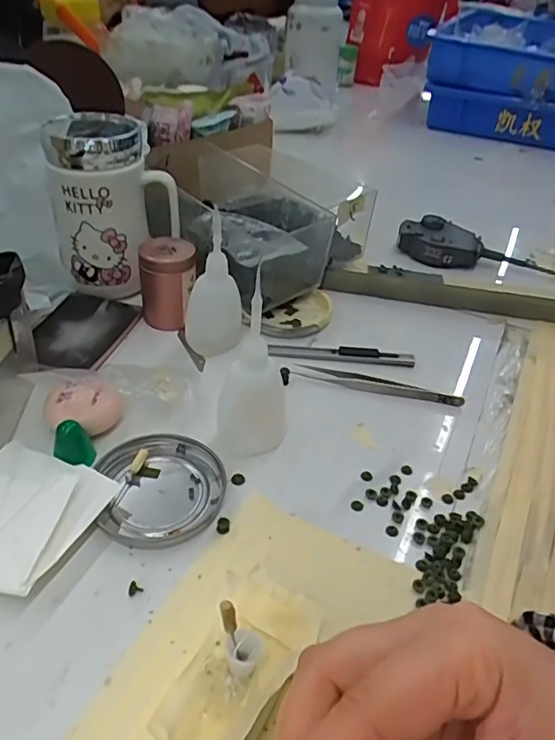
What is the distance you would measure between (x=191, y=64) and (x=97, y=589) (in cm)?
66.6

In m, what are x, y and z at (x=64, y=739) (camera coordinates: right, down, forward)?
(-0.089, 0.155, 0.236)

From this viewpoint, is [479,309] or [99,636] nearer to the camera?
[99,636]

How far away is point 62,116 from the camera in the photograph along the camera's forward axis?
453 mm

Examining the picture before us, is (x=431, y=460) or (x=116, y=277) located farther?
(x=116, y=277)

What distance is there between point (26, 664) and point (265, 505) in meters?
0.143

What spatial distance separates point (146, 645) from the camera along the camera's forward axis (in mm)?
269

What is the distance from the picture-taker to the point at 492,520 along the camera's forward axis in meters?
0.337

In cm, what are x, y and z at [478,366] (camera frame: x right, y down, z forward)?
(16.8, -0.3, 47.0)

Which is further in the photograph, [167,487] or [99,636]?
[167,487]

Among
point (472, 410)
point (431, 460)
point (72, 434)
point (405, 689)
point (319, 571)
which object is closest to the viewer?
point (405, 689)

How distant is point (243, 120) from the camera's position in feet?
2.198

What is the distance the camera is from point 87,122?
0.454m

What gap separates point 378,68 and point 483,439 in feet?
3.789

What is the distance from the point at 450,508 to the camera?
34.5cm

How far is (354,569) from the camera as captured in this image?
30.9 cm

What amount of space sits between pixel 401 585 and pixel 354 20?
1.396 metres

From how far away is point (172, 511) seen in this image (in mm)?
329

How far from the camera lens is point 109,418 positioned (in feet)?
1.212

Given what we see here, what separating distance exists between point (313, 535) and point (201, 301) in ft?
0.643

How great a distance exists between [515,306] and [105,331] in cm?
36.6

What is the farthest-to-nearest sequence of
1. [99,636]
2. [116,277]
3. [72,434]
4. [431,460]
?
[116,277] → [431,460] → [72,434] → [99,636]

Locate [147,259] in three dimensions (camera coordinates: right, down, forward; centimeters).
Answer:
(-10.2, -8.6, 44.1)
